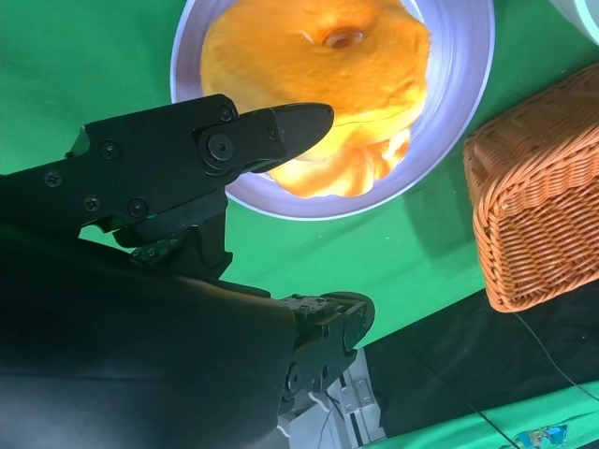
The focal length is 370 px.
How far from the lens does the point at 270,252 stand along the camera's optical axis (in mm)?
331

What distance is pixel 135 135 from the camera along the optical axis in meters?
0.072

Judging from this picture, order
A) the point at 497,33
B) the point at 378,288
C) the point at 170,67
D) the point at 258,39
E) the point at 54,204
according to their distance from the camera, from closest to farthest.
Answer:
the point at 54,204 < the point at 258,39 < the point at 170,67 < the point at 497,33 < the point at 378,288

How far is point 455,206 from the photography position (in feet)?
1.109

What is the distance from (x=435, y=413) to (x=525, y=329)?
9.74 inches

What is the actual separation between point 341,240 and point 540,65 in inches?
7.98

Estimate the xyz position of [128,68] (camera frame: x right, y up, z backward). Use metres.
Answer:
(-0.099, 0.088, -0.203)

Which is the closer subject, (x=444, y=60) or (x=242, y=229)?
(x=444, y=60)

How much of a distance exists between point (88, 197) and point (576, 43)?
0.312 metres

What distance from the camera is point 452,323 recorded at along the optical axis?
0.779m

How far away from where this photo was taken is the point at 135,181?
73mm

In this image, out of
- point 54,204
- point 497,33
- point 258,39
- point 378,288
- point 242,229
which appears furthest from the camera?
point 378,288

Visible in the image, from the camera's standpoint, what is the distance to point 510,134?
248 millimetres

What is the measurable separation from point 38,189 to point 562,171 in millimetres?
378

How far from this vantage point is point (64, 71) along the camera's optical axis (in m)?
0.198

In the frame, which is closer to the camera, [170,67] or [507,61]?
[170,67]

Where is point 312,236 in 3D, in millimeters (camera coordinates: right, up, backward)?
(7, -11, -327)

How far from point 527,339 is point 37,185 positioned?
0.847m

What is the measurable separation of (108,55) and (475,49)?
0.215 m

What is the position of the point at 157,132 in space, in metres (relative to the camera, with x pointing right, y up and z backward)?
(-0.030, 0.019, -0.075)

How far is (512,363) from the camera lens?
0.695 meters

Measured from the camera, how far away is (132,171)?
72 mm

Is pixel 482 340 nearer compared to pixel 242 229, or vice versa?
pixel 242 229
